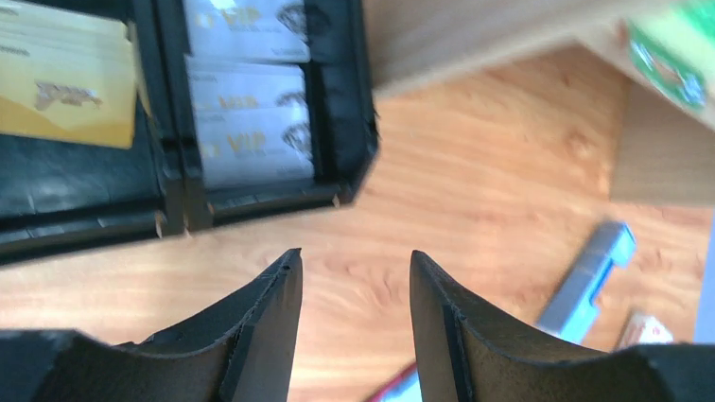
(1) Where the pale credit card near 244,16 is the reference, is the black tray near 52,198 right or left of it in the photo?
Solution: Left.
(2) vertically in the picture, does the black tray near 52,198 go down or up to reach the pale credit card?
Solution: Up.
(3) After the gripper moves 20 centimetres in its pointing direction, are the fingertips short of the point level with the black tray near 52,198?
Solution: No.
